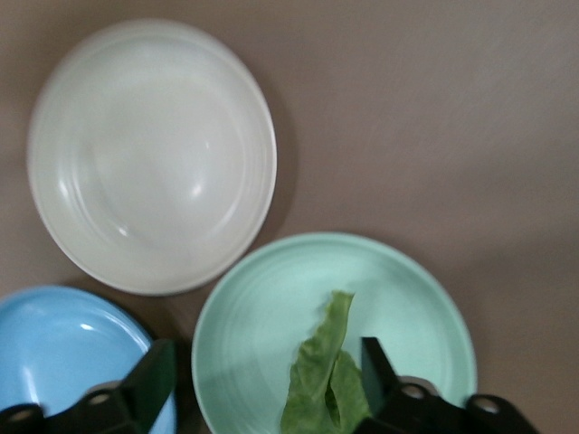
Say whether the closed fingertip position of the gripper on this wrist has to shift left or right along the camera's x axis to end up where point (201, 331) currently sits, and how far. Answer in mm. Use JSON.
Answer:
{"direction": "left", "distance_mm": 56}

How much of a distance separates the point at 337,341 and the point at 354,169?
0.410 feet

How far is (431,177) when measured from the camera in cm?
25.2

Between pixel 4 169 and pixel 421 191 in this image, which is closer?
pixel 421 191

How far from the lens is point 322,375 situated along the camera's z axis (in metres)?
0.244

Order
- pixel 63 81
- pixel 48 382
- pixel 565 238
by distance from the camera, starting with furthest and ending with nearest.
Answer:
pixel 48 382 > pixel 63 81 > pixel 565 238

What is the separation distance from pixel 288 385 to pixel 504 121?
252 mm

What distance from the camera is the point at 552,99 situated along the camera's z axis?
0.238 meters

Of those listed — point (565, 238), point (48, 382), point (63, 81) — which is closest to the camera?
point (565, 238)

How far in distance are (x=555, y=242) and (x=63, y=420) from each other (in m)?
0.291

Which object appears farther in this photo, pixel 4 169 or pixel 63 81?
pixel 4 169

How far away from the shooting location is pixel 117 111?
0.280 m

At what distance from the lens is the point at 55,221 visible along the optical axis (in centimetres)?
28.4

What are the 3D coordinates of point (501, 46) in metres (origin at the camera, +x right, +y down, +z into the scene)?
(0.146, -0.120, 0.241)

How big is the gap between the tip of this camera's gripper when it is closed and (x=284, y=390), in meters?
0.134

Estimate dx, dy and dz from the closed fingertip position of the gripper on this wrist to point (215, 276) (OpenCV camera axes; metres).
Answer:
(-0.046, -0.016, 0.099)

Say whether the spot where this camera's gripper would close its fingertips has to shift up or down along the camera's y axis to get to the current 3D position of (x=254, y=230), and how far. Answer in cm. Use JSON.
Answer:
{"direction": "up", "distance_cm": 5.1}

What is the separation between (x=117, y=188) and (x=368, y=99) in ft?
0.690

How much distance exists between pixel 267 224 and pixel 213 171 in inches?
2.32

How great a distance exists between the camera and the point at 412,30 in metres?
0.249

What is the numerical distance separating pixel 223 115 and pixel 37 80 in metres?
0.171

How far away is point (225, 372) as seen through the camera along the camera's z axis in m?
0.272

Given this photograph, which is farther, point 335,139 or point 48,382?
point 48,382

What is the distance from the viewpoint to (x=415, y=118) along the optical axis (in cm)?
25.2

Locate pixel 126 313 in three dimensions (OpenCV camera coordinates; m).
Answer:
(-0.139, 0.080, 0.292)

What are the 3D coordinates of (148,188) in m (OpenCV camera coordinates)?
(-0.115, -0.024, 0.280)

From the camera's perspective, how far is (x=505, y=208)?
0.246 metres
